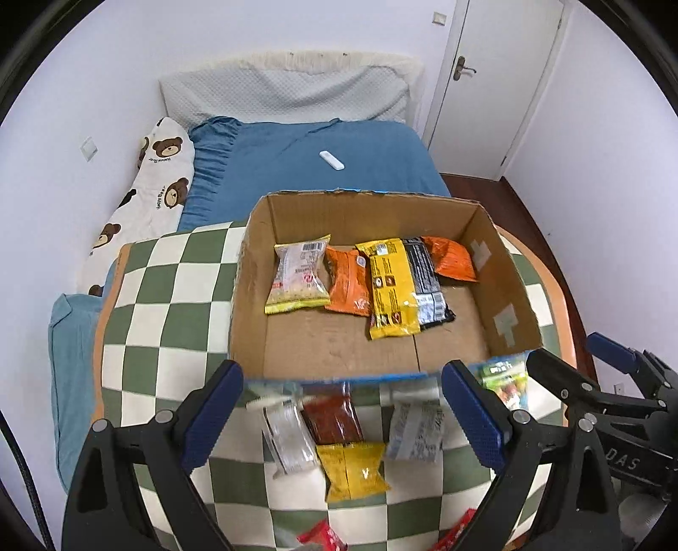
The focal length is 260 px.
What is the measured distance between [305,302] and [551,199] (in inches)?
84.96

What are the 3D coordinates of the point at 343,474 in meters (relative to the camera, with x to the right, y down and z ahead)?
(0.002, 0.224, 0.258)

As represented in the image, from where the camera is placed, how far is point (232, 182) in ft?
3.325

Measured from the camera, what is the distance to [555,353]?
315mm

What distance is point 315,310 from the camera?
361 millimetres

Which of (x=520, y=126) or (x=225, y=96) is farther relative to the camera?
(x=520, y=126)

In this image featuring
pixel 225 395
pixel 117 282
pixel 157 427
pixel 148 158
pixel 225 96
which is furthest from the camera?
pixel 225 96

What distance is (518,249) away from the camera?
1.438 feet

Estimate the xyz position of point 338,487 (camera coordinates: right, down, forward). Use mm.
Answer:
(-4, 242, 251)

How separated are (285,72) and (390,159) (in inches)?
31.14

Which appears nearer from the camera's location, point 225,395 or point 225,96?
point 225,395

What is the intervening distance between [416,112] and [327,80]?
621 mm

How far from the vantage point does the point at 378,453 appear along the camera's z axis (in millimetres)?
273

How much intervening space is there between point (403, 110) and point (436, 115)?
0.330 metres

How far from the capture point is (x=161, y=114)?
1011 mm

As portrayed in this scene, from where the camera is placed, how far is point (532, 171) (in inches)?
62.70

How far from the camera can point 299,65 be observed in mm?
1028

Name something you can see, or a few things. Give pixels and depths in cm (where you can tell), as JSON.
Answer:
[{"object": "white door", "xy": [492, 81]}, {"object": "bear-print pillow", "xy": [153, 187], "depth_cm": 87.4}, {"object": "yellow pack", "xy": [356, 471], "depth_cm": 25.9}, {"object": "box", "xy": [250, 271], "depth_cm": 30.0}, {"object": "checked table", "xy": [170, 297], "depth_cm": 35.4}, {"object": "small white remote", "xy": [332, 160], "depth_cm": 112.7}]
